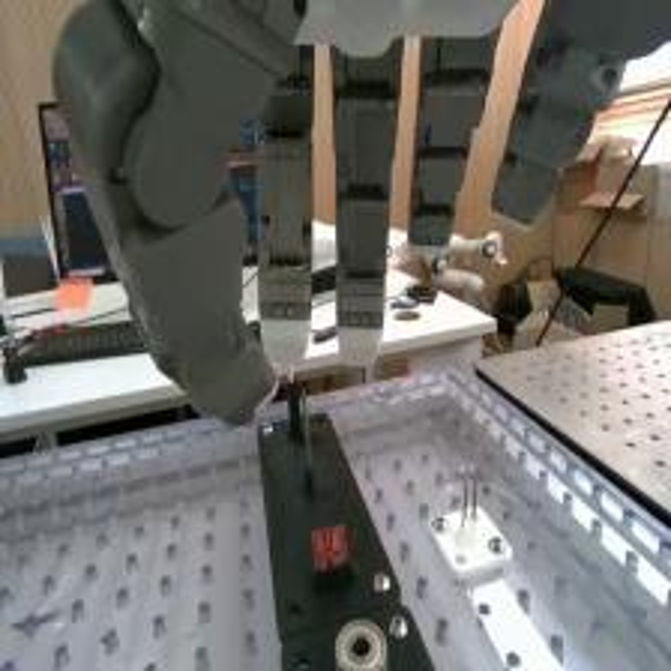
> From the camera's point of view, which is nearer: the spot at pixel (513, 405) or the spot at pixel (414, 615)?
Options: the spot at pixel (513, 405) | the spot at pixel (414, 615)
the spot at pixel (414, 615)
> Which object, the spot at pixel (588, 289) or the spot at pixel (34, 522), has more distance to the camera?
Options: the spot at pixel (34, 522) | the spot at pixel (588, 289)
the spot at pixel (588, 289)
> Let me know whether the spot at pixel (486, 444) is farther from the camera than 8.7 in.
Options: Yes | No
Yes
